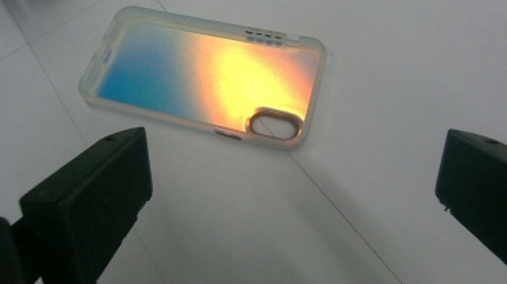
the phone case actual length (cm): 14.9
